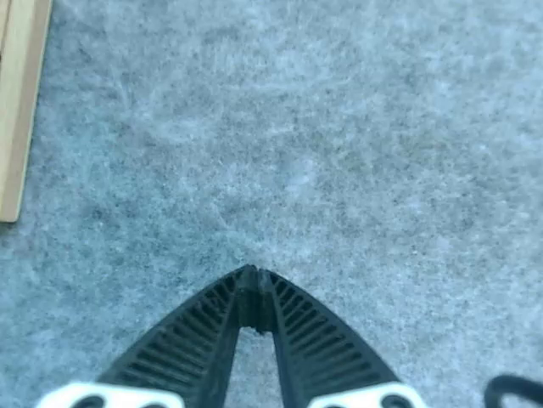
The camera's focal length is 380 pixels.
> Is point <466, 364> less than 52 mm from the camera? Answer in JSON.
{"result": false}
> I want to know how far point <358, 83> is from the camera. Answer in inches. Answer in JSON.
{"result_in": 5.4}
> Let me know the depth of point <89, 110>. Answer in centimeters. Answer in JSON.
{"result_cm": 14.2}
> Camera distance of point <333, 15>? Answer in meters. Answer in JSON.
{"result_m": 0.142}
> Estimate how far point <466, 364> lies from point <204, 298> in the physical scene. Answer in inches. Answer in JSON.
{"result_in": 3.5}
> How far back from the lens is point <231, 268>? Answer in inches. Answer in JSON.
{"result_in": 5.2}
